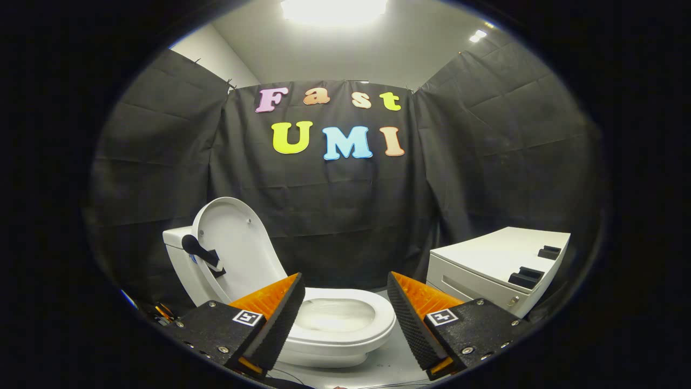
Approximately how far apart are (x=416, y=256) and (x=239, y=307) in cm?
143.5

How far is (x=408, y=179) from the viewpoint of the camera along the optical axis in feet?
4.399

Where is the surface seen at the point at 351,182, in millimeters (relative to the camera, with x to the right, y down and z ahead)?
(-3, -153, 1247)

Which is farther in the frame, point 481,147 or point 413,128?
point 413,128

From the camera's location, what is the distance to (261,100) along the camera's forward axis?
3.914ft

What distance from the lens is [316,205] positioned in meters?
1.178

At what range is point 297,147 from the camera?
1.228 metres

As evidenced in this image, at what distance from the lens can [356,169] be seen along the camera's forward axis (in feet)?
4.166

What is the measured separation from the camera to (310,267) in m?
1.121

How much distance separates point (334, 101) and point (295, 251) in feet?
4.742

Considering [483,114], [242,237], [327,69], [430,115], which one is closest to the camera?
[242,237]

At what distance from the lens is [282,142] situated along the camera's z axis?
1206mm

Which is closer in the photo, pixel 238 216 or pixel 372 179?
pixel 238 216

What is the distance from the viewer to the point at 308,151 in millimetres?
1236

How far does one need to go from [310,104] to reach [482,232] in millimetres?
1732

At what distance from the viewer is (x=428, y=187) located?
1312 millimetres

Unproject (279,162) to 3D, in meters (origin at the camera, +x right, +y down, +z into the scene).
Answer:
(-0.530, -0.328, 1.185)

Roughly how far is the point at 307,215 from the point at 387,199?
0.591m

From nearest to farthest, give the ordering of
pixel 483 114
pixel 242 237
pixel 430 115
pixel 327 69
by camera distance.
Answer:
pixel 242 237, pixel 483 114, pixel 430 115, pixel 327 69

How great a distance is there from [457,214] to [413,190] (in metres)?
0.414

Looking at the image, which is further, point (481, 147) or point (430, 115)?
point (430, 115)

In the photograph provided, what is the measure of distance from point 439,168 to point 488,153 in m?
0.424

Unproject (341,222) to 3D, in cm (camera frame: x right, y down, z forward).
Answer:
(-7.2, 16.1, 119.0)
